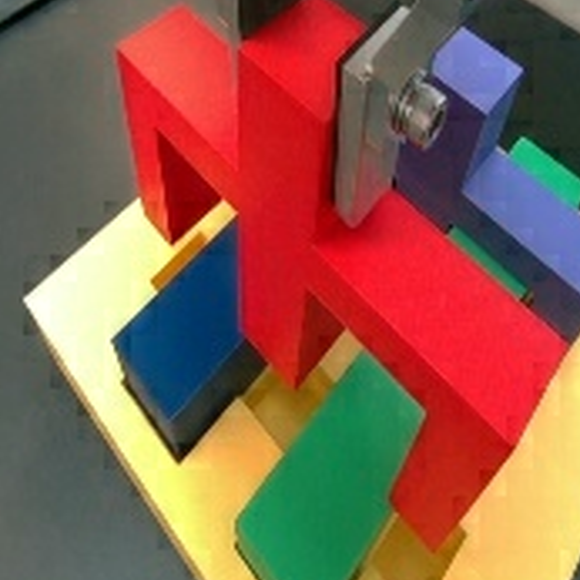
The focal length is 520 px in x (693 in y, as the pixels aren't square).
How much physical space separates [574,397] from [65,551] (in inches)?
9.46

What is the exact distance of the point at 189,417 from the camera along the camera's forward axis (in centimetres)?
20.5

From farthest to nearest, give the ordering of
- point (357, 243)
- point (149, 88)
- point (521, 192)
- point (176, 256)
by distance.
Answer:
point (176, 256) → point (521, 192) → point (149, 88) → point (357, 243)

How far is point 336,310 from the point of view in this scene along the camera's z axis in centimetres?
15.0

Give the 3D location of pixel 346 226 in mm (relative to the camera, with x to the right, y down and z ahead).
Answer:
(16, -14, 147)

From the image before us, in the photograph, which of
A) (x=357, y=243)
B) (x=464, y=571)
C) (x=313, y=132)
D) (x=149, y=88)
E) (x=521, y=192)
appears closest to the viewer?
(x=313, y=132)

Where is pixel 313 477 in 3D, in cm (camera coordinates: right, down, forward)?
(0.8, 5.0, 18.8)

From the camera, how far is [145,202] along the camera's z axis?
222mm

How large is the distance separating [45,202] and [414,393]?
28.0cm

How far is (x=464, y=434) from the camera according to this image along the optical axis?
0.436 feet

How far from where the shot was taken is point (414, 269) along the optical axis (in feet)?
0.466

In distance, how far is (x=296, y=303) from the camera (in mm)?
164

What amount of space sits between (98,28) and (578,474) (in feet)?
1.299

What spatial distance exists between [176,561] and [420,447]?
0.148 meters

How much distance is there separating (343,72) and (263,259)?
6.6cm

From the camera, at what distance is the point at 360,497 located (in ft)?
0.608

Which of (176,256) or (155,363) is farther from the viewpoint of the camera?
(176,256)

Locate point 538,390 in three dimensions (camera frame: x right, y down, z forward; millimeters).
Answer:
(60, 18, 129)

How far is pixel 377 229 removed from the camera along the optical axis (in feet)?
0.483

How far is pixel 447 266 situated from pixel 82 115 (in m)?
0.309

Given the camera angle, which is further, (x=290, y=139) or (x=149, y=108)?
(x=149, y=108)

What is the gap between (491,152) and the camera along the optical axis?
234mm

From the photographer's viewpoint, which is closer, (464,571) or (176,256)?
(464,571)
